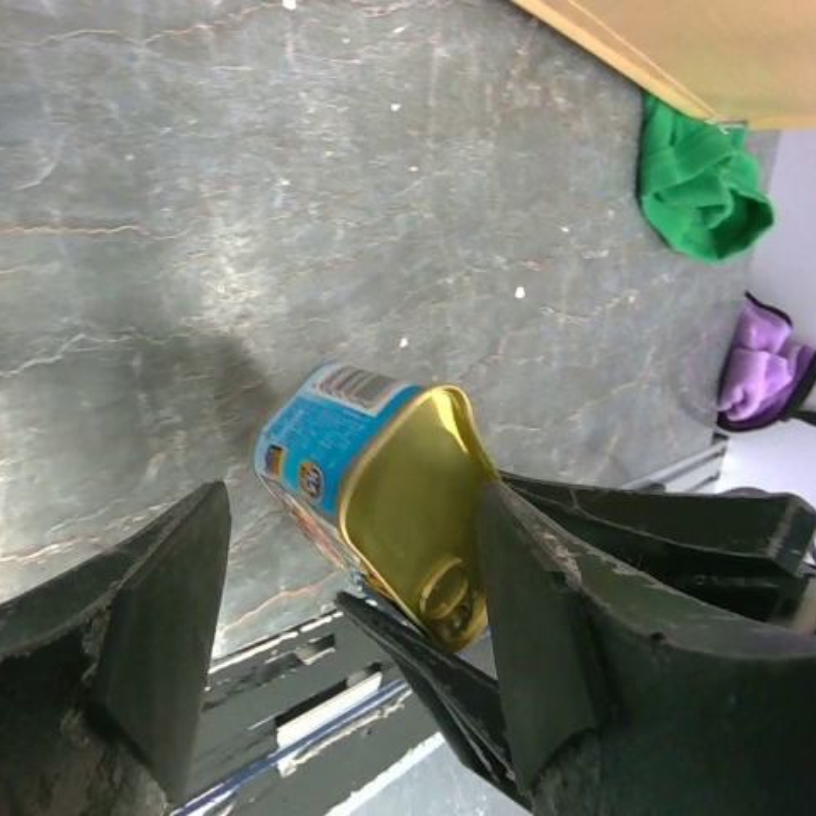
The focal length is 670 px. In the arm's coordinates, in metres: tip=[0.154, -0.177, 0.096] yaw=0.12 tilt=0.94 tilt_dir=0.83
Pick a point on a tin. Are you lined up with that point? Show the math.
Tin: at (374, 459)
Where the gripper would land if lowered vertically: (140, 404)
Gap right in the image: about 0.028 m
Gap up in the image: about -0.006 m
Image right, in the arm's axes = (cos(yaw), sin(yaw)) = (cos(0.12), sin(0.12)) = (0.993, 0.120)
Image up, in the arm's axes = (-sin(yaw), cos(yaw)) = (-0.120, 0.993)
Move = gap right * image right + gap up * image up = 0.028 * (0.993, 0.120) + (-0.006) * (-0.120, 0.993) = (0.029, -0.003) m
New position = tip + move = (0.154, -0.177) + (0.029, -0.003) = (0.183, -0.180) m
Length of the move = sqrt(0.029^2 + (-0.003)^2) = 0.029 m
Lined up (within 0.02 m)? 0.029 >= 0.02, so no
